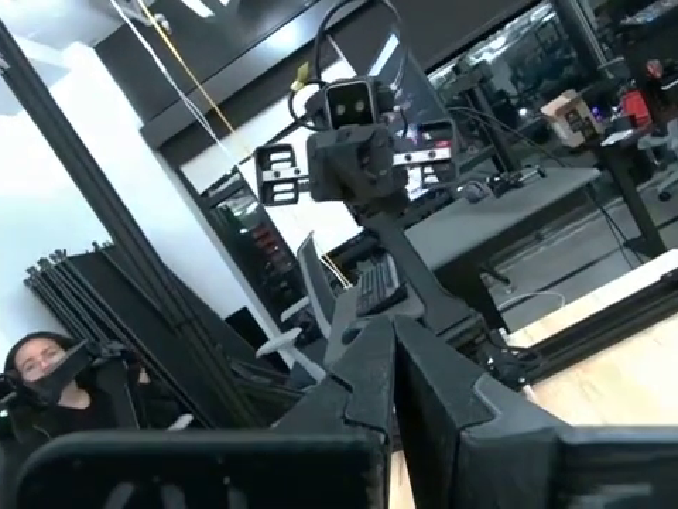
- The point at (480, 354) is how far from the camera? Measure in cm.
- Roughly 73.9 cm
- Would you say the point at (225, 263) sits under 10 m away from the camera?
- Yes
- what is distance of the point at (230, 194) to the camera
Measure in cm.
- Roughly 393.0 cm
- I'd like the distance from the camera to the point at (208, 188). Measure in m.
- Roughly 3.924 m
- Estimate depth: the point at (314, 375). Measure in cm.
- Roughly 221.1 cm
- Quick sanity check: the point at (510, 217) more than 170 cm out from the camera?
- No
